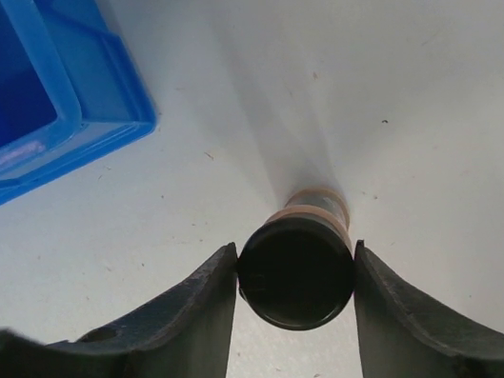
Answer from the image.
How far is it from the fingertips to the blue tray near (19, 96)?
[A] 12.6cm
[B] 32.7cm
[C] 20.3cm
[D] 7.8cm
Answer: C
